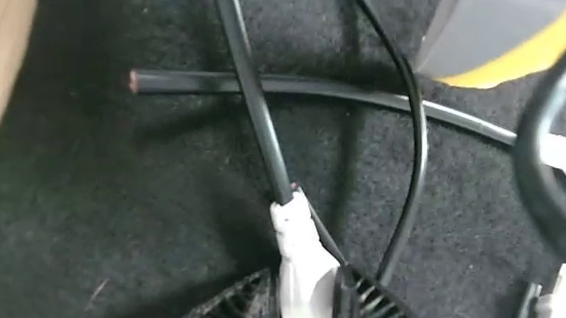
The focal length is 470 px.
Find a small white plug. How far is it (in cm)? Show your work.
Position in the image: (303, 292)
Edges: (280, 273), (336, 270)
Apparent size = √((336 - 280)² + (273 - 270)²) = 56 px
Actual size ≈ 1.4 cm
Distance from the camera = focal length × actual size / apparent size = 470 × 1.4 / 56 = 11.8 cm
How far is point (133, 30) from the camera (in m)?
0.107
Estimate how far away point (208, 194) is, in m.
0.121
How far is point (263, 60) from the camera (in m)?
0.119
